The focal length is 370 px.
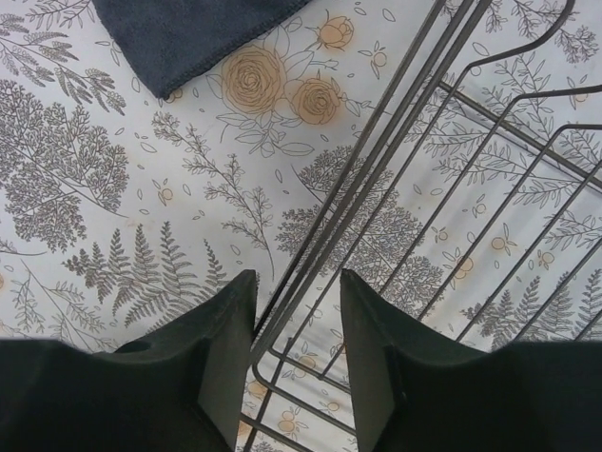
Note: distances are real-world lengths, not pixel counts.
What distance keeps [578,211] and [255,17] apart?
227mm

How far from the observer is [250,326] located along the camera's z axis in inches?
4.86

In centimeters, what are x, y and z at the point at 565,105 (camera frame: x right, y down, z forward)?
(15.4, -7.0, 21.6)

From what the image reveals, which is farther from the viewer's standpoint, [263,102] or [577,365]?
[263,102]

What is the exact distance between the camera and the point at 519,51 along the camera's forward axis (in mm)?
211

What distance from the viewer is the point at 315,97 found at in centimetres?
22.7

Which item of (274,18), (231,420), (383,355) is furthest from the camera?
(274,18)

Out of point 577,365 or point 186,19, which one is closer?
point 577,365

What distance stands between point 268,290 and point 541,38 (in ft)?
0.737

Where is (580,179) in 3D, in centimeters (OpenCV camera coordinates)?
(17.1, -2.8, 22.6)

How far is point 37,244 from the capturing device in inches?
10.58

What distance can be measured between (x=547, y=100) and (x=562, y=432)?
0.241 m

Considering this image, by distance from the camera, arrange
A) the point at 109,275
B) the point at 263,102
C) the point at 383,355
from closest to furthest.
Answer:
the point at 383,355, the point at 263,102, the point at 109,275

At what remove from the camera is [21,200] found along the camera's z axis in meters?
0.261

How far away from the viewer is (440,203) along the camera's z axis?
0.776 ft

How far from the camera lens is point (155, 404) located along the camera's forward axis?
0.175ft

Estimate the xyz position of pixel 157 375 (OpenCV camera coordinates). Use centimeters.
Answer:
(-1.9, 1.9, 4.8)

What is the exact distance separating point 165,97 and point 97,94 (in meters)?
0.054

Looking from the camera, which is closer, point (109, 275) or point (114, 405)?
point (114, 405)

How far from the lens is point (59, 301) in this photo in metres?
0.280

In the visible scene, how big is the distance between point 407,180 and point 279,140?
0.084 m

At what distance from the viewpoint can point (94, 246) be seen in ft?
0.870

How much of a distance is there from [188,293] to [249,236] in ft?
0.210
